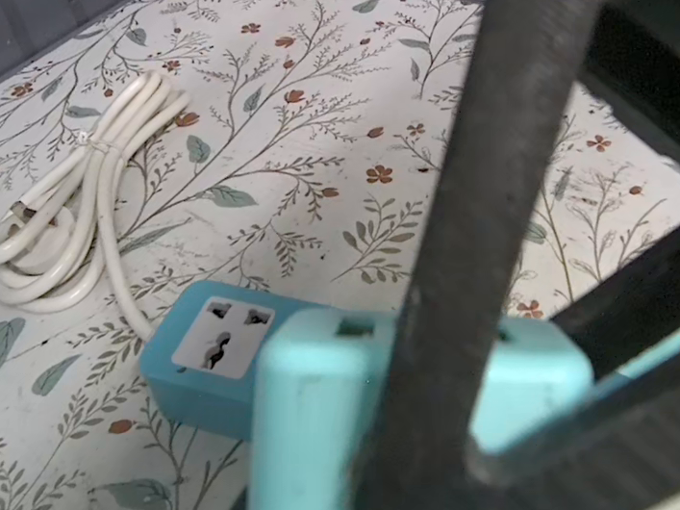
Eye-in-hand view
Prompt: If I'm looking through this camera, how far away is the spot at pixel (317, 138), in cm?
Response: 42.1 centimeters

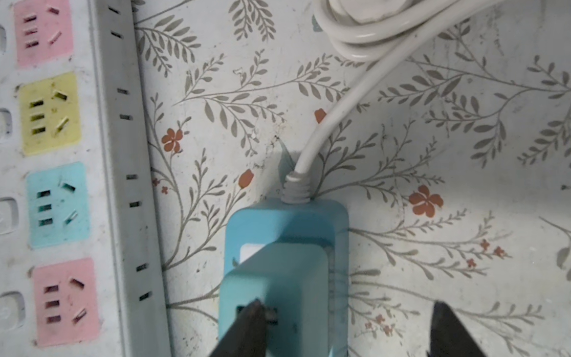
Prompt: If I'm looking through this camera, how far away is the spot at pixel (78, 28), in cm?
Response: 18.3 centimeters

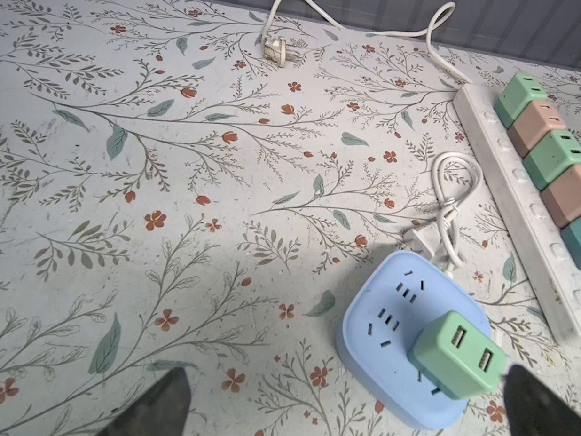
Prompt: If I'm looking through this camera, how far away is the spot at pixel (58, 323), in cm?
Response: 24.4 centimeters

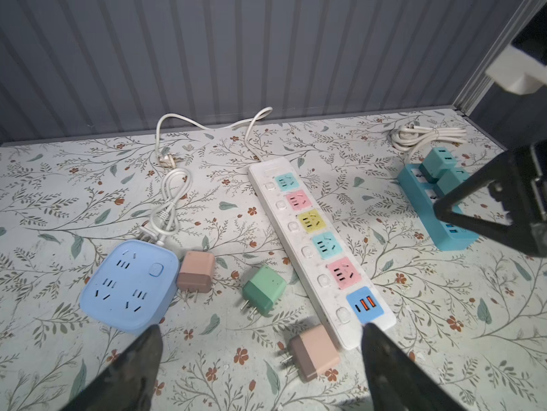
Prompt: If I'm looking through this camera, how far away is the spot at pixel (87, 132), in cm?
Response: 50.8 centimeters

